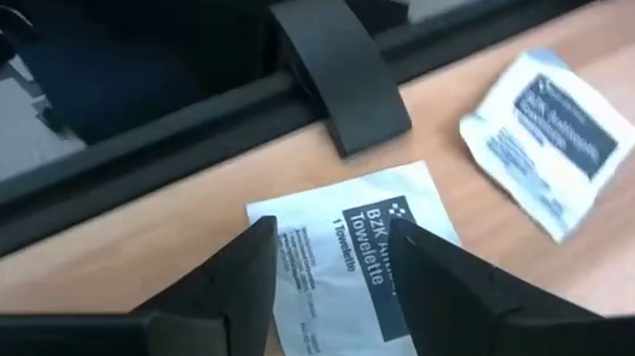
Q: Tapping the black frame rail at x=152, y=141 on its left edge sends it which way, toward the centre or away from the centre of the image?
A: toward the centre
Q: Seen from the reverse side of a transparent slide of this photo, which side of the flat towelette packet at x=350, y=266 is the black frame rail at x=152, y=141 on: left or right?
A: right
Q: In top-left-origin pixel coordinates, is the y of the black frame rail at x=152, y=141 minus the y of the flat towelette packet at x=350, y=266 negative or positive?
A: negative
